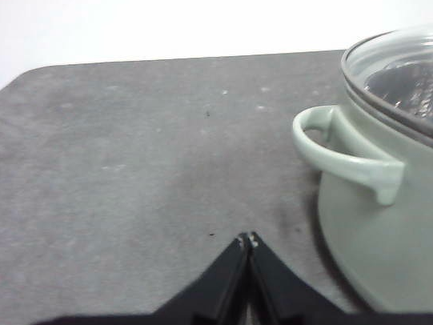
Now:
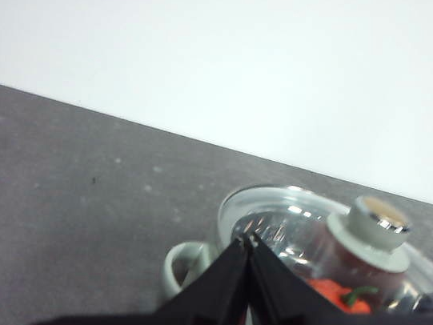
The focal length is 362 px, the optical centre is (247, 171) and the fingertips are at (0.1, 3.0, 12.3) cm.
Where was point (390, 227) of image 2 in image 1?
out of view
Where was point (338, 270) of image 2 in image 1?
out of view
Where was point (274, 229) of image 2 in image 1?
[418, 87]
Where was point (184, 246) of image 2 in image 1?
[311, 111]
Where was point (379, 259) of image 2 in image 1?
out of view
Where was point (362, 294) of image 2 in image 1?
out of view
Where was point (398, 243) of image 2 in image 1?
out of view
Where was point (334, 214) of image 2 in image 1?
out of view
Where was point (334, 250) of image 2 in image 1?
out of view
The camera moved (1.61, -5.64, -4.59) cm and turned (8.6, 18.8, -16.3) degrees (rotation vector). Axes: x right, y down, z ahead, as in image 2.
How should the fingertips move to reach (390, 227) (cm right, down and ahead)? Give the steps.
In image 1: out of view, so can't triangulate
Estimated depth ~ 26.2 cm
Right of the camera ~ 10.2 cm
Down from the camera ~ 4.1 cm
From the fingertips = (right, down, depth) - fingertips = (10.2, 4.1, 26.2) - (0.1, 3.0, 12.3) = (10.1, 1.1, 13.9) cm
Would closing now pinch that exact spot? no
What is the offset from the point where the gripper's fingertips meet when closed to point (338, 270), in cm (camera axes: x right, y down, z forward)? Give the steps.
In image 1: out of view, so can't triangulate
Estimated depth ~ 28.0 cm
Right of the camera = (x - centre x) * depth / focal length = (338 - 247) * 28.0 / 362 = 7.0 cm
Down from the camera = (y - centre y) * depth / focal length = (270 - 171) * 28.0 / 362 = 7.7 cm
From the fingertips = (right, down, depth) - fingertips = (7.0, 7.7, 28.0) - (0.1, 3.0, 12.3) = (6.9, 4.7, 15.7) cm
Would closing now pinch that exact spot? no
